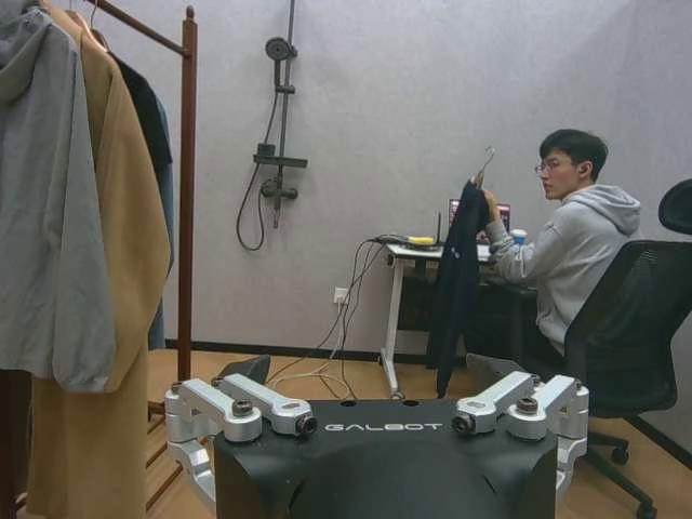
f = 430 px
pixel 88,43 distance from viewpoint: 0.75m.
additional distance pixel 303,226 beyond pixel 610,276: 1.13m.
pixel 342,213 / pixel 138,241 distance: 1.59m.
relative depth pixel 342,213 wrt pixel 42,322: 1.59m.
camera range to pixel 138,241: 0.83m.
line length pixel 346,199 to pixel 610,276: 1.41m.
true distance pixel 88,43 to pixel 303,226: 1.62m.
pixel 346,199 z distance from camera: 2.34m.
